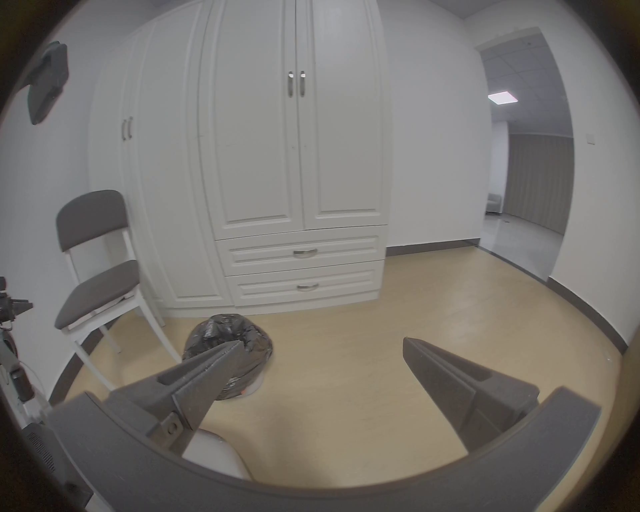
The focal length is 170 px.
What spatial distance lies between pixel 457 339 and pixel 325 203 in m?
0.885

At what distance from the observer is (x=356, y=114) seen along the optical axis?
1.845ft

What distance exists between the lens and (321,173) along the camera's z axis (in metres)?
0.648

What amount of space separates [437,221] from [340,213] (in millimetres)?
1247

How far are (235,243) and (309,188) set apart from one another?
1.298 feet

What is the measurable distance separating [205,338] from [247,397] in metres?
0.264

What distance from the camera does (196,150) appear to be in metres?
0.524

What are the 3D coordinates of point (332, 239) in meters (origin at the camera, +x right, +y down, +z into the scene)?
(0.057, -0.076, 0.770)

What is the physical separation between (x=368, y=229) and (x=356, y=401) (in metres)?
0.693

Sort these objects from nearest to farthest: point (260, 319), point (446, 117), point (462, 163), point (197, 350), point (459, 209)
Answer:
point (197, 350), point (260, 319), point (446, 117), point (462, 163), point (459, 209)

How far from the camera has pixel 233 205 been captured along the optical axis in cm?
64.4

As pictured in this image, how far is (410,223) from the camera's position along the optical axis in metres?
1.392

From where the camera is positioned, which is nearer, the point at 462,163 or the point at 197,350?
the point at 197,350

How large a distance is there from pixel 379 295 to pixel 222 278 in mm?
880

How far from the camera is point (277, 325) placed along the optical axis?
0.820 meters

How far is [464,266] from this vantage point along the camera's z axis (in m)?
1.244

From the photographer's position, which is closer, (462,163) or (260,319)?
(260,319)

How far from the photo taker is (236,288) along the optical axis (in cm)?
79.7

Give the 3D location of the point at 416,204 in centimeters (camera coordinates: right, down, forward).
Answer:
(82.7, -44.1, 132.6)

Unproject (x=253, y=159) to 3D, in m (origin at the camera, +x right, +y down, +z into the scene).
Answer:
(-0.256, -0.374, 0.585)

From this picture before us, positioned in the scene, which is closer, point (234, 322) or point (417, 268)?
point (234, 322)

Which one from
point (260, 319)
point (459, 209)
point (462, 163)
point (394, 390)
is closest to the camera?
point (394, 390)

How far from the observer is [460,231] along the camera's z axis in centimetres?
152.0
